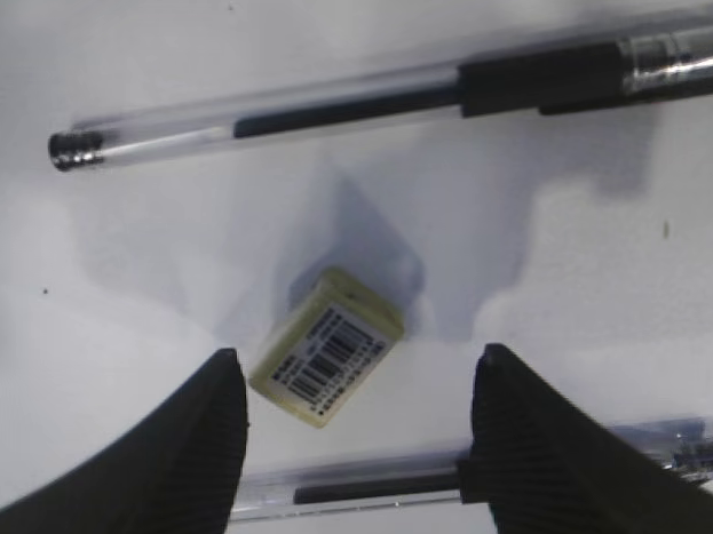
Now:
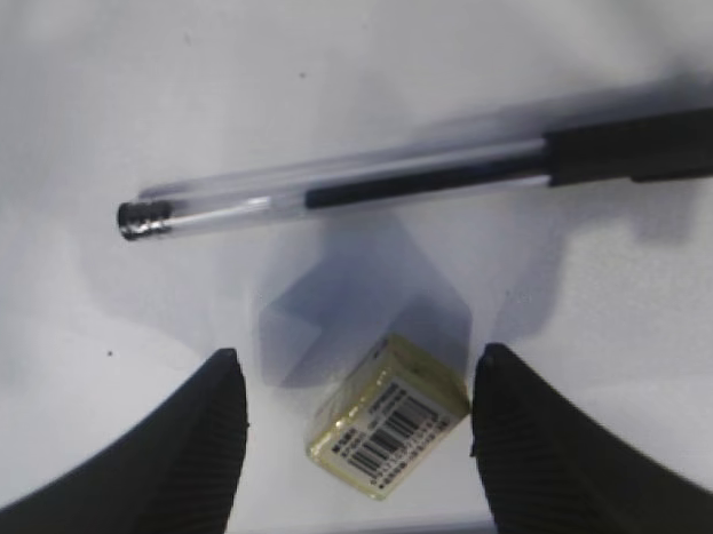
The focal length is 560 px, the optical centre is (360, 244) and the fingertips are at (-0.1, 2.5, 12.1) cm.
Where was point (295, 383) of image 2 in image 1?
[239, 315]
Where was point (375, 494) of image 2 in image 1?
[315, 421]
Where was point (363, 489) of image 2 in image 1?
[303, 417]
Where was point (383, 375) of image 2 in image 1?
[320, 301]
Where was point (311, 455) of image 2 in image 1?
[253, 383]
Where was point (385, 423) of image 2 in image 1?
[322, 348]
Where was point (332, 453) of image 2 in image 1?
[273, 380]
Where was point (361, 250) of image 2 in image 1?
[292, 181]
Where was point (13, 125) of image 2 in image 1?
out of view
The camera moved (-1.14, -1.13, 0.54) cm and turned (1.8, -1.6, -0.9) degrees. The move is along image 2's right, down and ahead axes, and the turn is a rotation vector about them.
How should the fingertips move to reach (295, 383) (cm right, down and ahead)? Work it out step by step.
Same point in image 1: (239, 315)
Lens distortion: small
With the camera's turn undone = (239, 315) rotated by (-1.8, 1.6, 0.9) degrees = (254, 331)
Disparity in y = 331 - 383 = -52 px
Pixels from centre = 331 - 244 = 87 px
Depth = (focal length × move down - pixels from centre × move ahead) / disparity = (560 × (-1.13) - 87 × 0.54) / (-52) = (-632.8 - 46.98) / (-52) = -679.78 / (-52) = 13.1 cm
Right of the camera = (x - centre x) × depth / focal length = (295 - 360) × 13.1 / 560 = -1.5 cm
Down from the camera = (y - centre y) × depth / focal length = (383 - 244) × 13.1 / 560 = 3.3 cm
Offset = (right, down, depth) - fingertips = (-1.5, 3.3, 13.1) - (-0.1, 2.5, 12.1) = (-1.4, 0.8, 1.0) cm
Would closing now pinch that exact spot? maybe
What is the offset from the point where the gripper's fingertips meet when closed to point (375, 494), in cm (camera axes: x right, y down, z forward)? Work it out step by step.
Same point in image 1: (315, 421)
Lens distortion: small
With the camera's turn undone = (315, 421) rotated by (-1.8, 1.6, 0.9) degrees = (327, 440)
Disparity in y = 440 - 494 = -54 px
Pixels from centre = 440 - 244 = 196 px
Depth = (focal length × move down - pixels from centre × move ahead) / disparity = (560 × (-1.13) - 196 × 0.54) / (-54) = (-632.8 - 105.84) / (-54) = -738.64 / (-54) = 13.7 cm
Right of the camera = (x - centre x) × depth / focal length = (375 - 360) × 13.7 / 560 = 0.4 cm
Down from the camera = (y - centre y) × depth / focal length = (494 - 244) × 13.7 / 560 = 6.1 cm
Offset = (right, down, depth) - fingertips = (0.4, 6.1, 13.7) - (-0.1, 2.5, 12.1) = (0.5, 3.6, 1.6) cm
Would closing now pinch that exact spot? no
